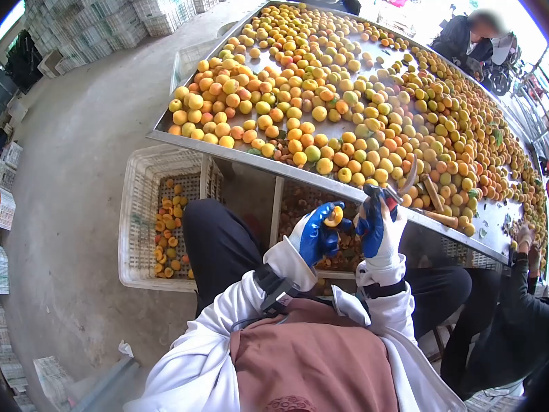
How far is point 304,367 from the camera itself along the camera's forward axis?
0.671ft

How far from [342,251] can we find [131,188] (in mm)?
829

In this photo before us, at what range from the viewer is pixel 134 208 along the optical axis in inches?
27.45

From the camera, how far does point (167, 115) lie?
1.755ft

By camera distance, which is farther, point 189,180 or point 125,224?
point 189,180

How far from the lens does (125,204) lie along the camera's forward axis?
64.1cm

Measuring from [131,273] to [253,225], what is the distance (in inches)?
21.64

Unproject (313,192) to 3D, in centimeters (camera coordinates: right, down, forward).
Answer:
(16.6, -5.8, 89.6)

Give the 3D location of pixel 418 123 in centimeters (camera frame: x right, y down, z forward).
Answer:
(47.1, -26.6, 52.9)

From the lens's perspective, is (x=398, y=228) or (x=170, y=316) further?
(x=170, y=316)

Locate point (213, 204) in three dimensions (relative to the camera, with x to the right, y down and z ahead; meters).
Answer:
(-0.126, -0.003, 0.422)

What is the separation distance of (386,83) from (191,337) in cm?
90.3

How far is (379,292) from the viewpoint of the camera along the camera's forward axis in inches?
12.64

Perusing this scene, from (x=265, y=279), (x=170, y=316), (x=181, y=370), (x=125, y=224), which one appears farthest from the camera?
(x=170, y=316)

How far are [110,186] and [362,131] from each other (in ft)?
4.012

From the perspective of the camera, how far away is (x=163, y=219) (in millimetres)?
861

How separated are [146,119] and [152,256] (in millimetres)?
826

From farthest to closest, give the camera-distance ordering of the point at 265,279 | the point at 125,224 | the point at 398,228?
1. the point at 125,224
2. the point at 265,279
3. the point at 398,228

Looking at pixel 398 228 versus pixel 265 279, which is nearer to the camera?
pixel 398 228

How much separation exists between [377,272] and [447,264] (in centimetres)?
74.1

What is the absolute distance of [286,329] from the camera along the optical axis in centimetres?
26.8

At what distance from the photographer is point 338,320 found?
14.26 inches

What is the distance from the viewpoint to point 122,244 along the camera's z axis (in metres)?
0.609
